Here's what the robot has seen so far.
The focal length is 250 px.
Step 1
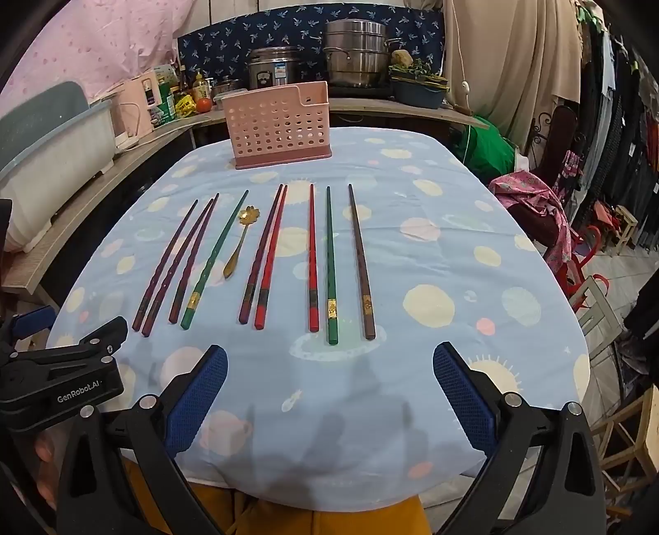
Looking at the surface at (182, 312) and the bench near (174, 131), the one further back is the bench near (174, 131).
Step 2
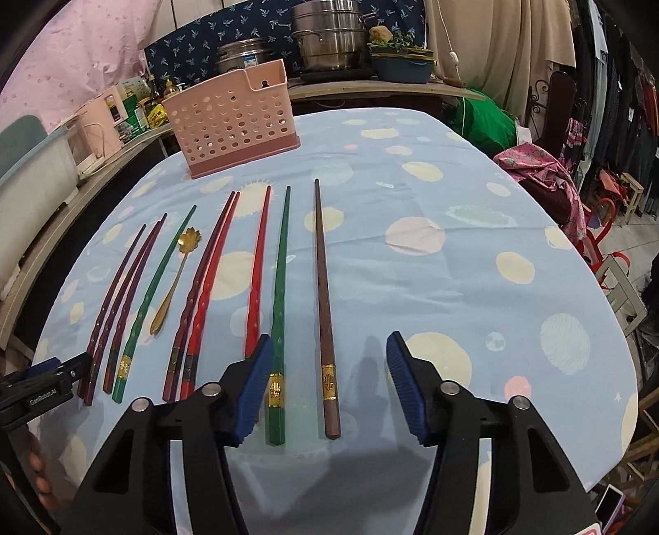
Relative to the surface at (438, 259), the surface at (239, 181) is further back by 12.4cm.
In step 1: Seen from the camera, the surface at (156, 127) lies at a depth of 70.5cm.
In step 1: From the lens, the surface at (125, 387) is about 15.9cm away.
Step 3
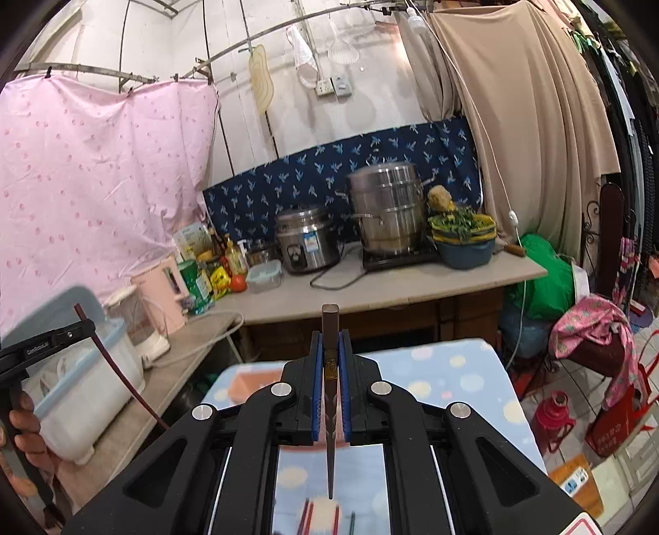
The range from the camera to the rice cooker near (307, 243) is 100.4cm.
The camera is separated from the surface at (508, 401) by 32.6cm.
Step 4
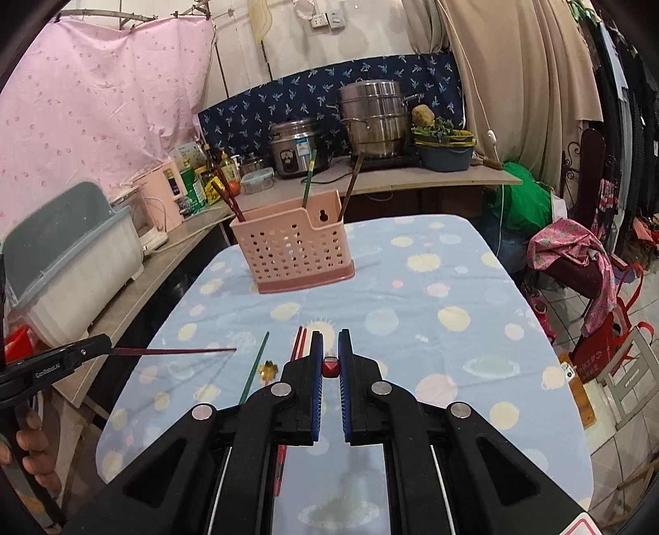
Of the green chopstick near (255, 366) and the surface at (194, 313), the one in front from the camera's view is the green chopstick near (255, 366).
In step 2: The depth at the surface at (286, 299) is 17.1cm.
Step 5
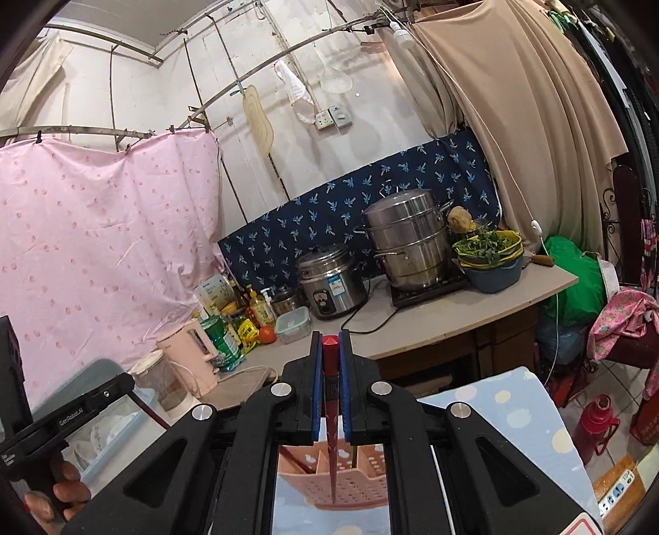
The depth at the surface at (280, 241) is 127.6cm.
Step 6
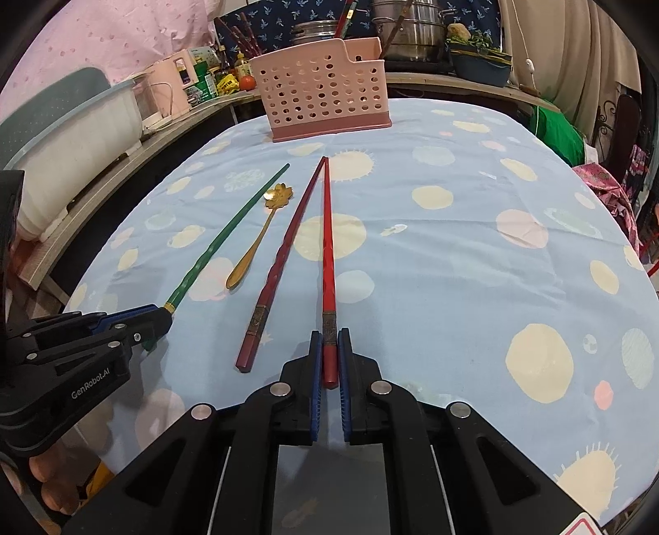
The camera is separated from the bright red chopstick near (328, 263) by 16.2cm.
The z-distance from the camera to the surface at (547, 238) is 14.4cm.
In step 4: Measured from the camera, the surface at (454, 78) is 86.2cm away.
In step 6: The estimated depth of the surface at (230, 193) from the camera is 26.1cm.
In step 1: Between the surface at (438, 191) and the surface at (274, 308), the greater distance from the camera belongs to the surface at (438, 191).
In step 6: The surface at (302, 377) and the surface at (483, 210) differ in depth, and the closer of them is the surface at (302, 377).
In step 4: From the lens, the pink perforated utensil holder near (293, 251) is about 42.5cm away.
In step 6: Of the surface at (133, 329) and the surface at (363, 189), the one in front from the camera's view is the surface at (133, 329).
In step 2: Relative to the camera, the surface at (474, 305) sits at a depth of 14.7cm.
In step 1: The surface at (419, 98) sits 75.1cm from the camera.
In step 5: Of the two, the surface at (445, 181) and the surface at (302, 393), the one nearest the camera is the surface at (302, 393).
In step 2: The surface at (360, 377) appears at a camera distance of 13.0cm.
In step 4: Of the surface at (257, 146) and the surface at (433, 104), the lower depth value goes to the surface at (433, 104).
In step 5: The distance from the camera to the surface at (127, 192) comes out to 80.6cm.
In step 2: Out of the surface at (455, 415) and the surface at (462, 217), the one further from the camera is the surface at (462, 217).
